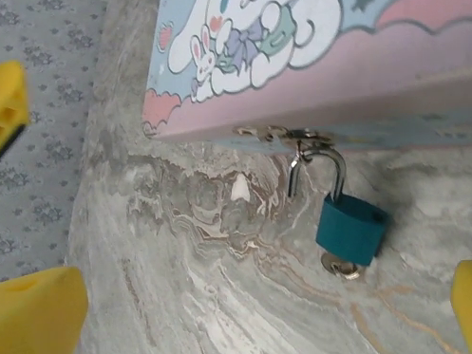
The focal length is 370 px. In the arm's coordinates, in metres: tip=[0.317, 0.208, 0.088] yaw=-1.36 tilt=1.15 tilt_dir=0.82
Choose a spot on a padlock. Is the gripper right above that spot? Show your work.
Padlock: pixel (350, 232)
Where the gripper would land: (423, 283)
Error right in the image ≈ -0.014 m
Error up in the image ≈ 0.018 m
Image right, in the arm's axes = (cos(yaw), sin(yaw)) = (cos(-1.36), sin(-1.36)) = (0.209, -0.978)
Image up, in the arm's axes = (-sin(yaw), cos(yaw)) = (0.978, 0.209)
Move = error right · image right + error up · image up = -0.014 · (0.209, -0.978) + 0.018 · (0.978, 0.209) = (0.015, 0.017) m
Goal = tip + move = (0.317, 0.208) + (0.015, 0.017) = (0.332, 0.225) m
Distance to move = √(0.015² + 0.017²) = 0.023 m
Lined up (within 0.02 m)? 0.023 ≥ 0.02, so no
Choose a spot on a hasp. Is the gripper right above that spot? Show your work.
Hasp: pixel (282, 134)
Where the gripper would land: (423, 283)
Error right in the image ≈ -0.005 m
Error up in the image ≈ 0.045 m
Image right, in the arm's axes = (cos(yaw), sin(yaw)) = (cos(-1.36), sin(-1.36)) = (0.209, -0.978)
Image up, in the arm's axes = (-sin(yaw), cos(yaw)) = (0.978, 0.209)
Move = error right · image right + error up · image up = -0.005 · (0.209, -0.978) + 0.045 · (0.978, 0.209) = (0.043, 0.014) m
Goal = tip + move = (0.317, 0.208) + (0.043, 0.014) = (0.360, 0.222) m
Distance to move = √(0.043² + 0.014²) = 0.045 m
Lined up (within 0.02 m)? 0.045 ≥ 0.02, so no
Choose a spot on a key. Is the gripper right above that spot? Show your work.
Key: pixel (342, 268)
Where the gripper would land: (423, 283)
Error right in the image ≈ -0.035 m
Error up in the image ≈ 0.008 m
Image right, in the arm's axes = (cos(yaw), sin(yaw)) = (cos(-1.36), sin(-1.36)) = (0.209, -0.978)
Image up, in the arm's axes = (-sin(yaw), cos(yaw)) = (0.978, 0.209)
Move = error right · image right + error up · image up = -0.035 · (0.209, -0.978) + 0.008 · (0.978, 0.209) = (0.001, 0.036) m
Goal = tip + move = (0.317, 0.208) + (0.001, 0.036) = (0.318, 0.244) m
Distance to move = √(0.001² + 0.036²) = 0.036 m
Lined up (within 0.02 m)? 0.036 ≥ 0.02, so no
